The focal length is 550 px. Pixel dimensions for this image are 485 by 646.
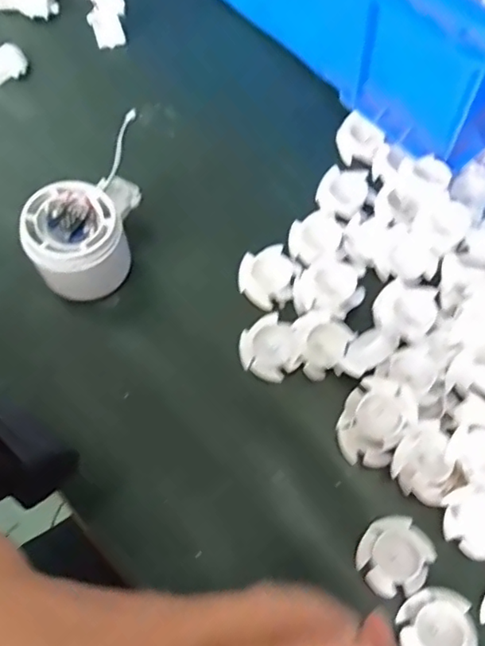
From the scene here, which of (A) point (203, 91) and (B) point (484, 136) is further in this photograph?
(A) point (203, 91)

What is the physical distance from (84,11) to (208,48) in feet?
0.35

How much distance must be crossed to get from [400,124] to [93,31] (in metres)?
0.26

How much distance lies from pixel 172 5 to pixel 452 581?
1.610 ft

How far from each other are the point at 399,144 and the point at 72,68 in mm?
267

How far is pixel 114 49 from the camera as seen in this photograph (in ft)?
1.56

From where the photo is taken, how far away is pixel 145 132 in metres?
0.44

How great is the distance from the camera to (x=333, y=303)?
13.96 inches

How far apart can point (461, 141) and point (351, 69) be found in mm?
94

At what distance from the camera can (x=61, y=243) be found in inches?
13.41

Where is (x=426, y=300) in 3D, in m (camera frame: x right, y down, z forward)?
(0.118, -0.014, 0.348)

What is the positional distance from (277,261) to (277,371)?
0.08m

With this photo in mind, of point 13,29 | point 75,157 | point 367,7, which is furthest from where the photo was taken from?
point 13,29

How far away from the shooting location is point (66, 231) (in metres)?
0.35

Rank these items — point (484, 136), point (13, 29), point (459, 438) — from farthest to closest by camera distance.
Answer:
point (13, 29), point (484, 136), point (459, 438)

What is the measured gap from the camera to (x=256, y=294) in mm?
376

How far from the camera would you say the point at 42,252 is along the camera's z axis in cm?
33.7

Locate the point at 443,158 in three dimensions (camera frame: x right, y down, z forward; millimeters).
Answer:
(141, -114, 388)

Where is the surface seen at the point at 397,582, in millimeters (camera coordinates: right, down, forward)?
(86, 145, 291)

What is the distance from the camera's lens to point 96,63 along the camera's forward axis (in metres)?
0.47

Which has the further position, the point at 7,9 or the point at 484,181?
the point at 7,9

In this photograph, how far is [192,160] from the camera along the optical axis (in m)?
0.44

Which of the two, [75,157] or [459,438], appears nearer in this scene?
[459,438]
